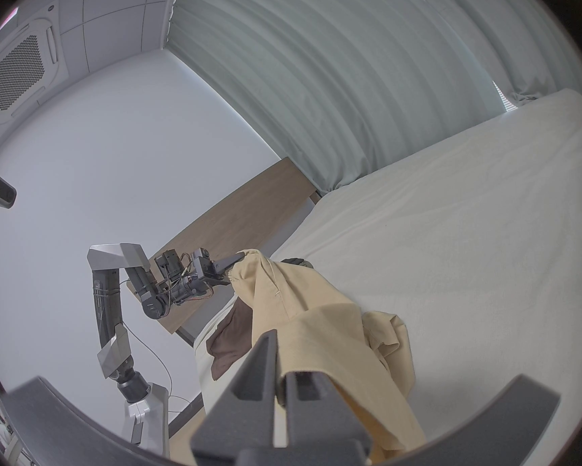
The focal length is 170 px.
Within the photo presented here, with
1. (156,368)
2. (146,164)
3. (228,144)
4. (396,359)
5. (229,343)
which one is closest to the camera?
(396,359)

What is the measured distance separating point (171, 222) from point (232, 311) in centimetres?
72.4

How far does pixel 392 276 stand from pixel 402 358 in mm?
188

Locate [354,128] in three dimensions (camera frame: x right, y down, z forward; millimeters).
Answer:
(415, -674, 1014)

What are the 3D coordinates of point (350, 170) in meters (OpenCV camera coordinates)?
(0.439, -0.462, 1.232)

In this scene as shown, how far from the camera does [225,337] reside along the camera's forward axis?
51.5 centimetres

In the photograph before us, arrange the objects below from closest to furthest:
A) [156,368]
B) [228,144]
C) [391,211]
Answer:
1. [391,211]
2. [156,368]
3. [228,144]

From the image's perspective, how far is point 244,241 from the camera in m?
1.09

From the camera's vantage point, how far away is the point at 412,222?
43.6 centimetres

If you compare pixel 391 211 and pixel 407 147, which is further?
pixel 407 147

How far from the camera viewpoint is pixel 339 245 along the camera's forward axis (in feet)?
2.07

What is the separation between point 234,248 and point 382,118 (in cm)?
120.0

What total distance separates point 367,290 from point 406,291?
9.1cm

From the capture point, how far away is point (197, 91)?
1224 millimetres

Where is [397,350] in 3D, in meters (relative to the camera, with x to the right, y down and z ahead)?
(0.158, 0.167, 0.200)

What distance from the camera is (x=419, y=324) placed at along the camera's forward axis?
0.730ft

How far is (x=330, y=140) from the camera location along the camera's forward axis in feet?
3.82

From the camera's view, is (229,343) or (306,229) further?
(306,229)

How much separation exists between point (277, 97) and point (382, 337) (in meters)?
1.49

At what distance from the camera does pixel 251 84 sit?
111.6 centimetres

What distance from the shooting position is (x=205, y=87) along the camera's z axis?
1.28 metres

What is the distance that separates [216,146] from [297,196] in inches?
29.96

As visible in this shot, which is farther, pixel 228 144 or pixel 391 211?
pixel 228 144
